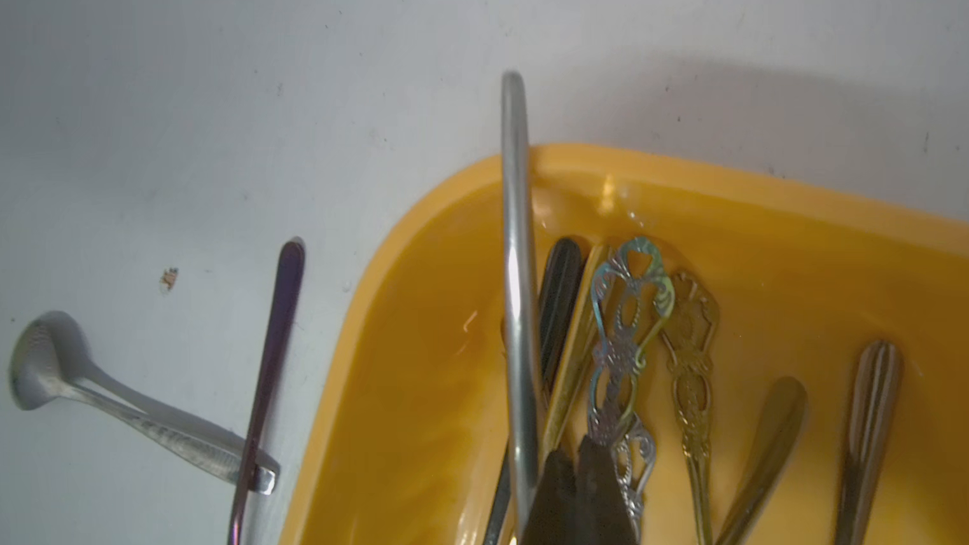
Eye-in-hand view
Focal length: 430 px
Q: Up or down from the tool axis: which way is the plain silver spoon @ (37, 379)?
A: Down
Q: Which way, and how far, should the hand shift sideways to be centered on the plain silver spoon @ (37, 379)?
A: Left by 0.242 metres
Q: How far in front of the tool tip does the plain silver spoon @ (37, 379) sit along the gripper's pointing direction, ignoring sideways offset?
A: Approx. 0.085 metres
